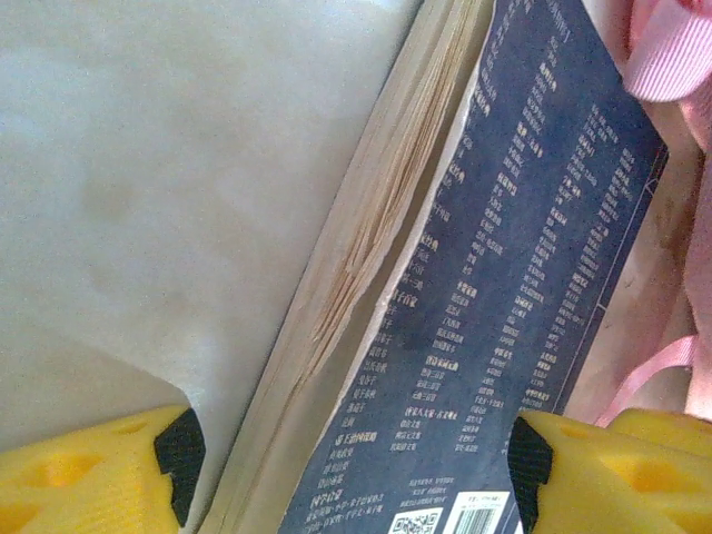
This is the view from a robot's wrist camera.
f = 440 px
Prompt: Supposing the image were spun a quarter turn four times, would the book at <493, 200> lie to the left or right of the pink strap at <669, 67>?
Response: left

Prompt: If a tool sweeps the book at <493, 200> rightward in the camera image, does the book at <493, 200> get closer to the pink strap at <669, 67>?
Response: yes

